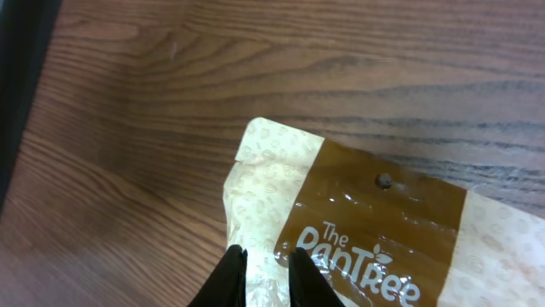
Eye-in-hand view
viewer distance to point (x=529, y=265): 12 cm
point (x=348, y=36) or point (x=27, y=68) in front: Point (x=348, y=36)
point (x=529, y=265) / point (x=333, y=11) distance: 16 cm
